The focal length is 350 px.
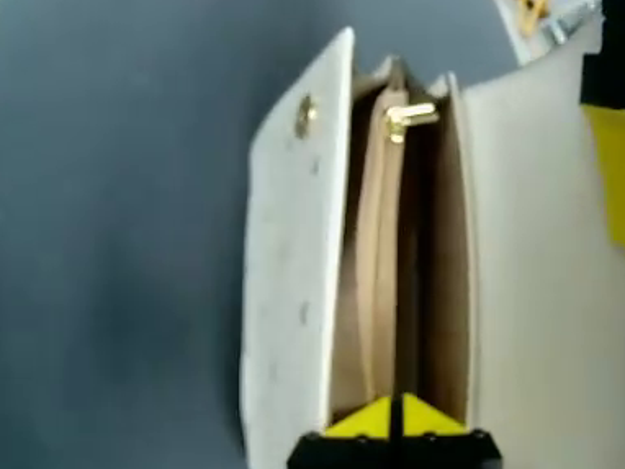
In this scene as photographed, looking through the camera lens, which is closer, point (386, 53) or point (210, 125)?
point (210, 125)

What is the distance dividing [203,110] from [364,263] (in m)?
0.187

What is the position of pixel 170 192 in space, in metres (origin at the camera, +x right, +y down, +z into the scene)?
(-0.090, -0.028, 0.207)

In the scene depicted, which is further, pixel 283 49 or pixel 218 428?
pixel 283 49

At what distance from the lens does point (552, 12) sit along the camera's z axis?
2.326 m

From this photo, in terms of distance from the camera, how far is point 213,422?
0.181 m

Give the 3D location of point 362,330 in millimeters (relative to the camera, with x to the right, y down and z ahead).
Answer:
(13, 27, 93)

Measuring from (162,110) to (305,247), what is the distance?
178 millimetres

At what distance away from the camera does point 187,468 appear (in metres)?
0.167

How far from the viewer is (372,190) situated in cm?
9.9

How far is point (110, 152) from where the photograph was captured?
0.196 metres

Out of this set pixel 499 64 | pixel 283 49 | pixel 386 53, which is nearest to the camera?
pixel 283 49

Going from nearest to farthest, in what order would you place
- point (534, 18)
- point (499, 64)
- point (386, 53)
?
point (386, 53) < point (499, 64) < point (534, 18)

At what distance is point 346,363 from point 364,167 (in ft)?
0.186

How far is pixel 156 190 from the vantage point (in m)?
0.203

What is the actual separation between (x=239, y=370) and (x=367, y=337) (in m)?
0.130

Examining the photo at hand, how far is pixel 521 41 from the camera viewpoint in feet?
6.825

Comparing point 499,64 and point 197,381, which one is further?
point 499,64

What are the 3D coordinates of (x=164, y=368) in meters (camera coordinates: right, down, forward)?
(-0.090, 0.073, 0.180)

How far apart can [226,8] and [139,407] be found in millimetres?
302

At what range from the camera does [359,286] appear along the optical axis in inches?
3.75

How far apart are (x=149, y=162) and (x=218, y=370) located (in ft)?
0.441

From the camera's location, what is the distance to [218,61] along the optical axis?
0.239 m
